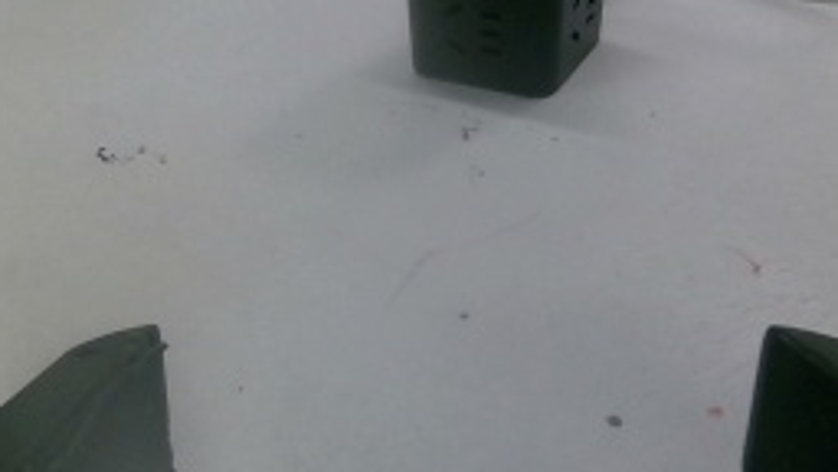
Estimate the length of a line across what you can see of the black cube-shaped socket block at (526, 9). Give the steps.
True size ≈ 7.0 cm
Opposite edges: (410, 9), (600, 9)
Size in pixels = 600 − 410 = 190 px
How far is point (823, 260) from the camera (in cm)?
18.2
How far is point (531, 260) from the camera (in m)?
0.194
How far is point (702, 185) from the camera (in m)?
0.208
